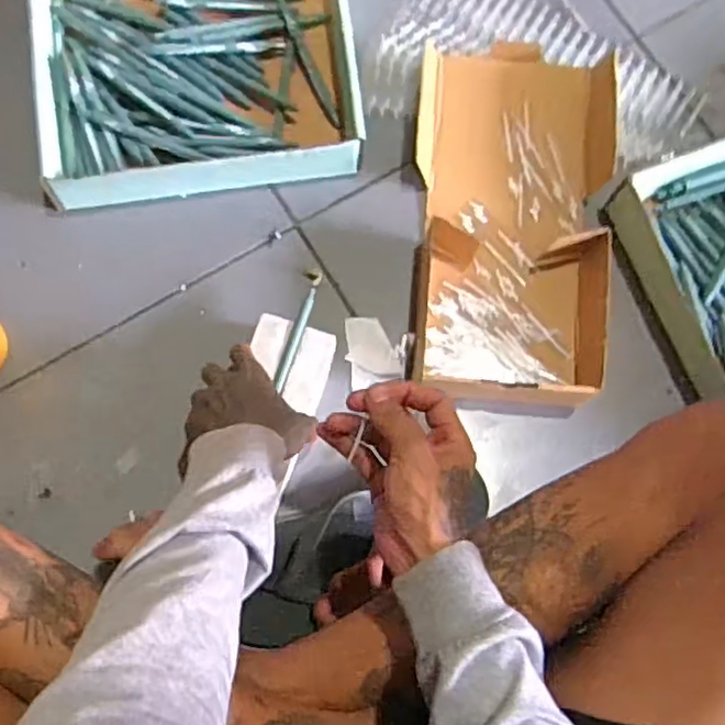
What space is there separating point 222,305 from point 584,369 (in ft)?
1.13

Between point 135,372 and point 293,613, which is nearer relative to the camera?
point 293,613

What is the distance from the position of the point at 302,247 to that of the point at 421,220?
0.391ft

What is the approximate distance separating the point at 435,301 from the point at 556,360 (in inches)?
4.96

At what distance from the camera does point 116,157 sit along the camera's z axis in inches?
26.94

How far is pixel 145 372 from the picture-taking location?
25.16 inches

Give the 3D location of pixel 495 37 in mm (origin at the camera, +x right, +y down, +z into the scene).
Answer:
(127, -318, 775)

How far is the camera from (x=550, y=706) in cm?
37.6

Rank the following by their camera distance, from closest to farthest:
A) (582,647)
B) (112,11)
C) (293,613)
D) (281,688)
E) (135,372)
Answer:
(582,647), (281,688), (293,613), (135,372), (112,11)

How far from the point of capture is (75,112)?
68.4 centimetres

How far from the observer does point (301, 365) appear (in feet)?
2.02

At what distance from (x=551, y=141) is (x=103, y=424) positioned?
512mm

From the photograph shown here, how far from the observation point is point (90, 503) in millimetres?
591

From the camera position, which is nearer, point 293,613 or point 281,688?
point 281,688

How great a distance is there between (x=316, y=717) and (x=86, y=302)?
455mm

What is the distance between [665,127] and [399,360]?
1.158 ft

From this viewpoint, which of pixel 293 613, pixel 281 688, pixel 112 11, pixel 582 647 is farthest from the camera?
pixel 112 11

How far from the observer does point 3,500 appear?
577 millimetres

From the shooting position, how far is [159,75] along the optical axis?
2.329 feet

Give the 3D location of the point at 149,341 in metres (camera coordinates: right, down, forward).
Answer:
(-0.207, -0.018, 0.650)

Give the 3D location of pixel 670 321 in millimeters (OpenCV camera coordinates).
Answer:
(278, -31, 679)

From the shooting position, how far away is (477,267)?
0.69m

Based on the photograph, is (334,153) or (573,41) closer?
(334,153)
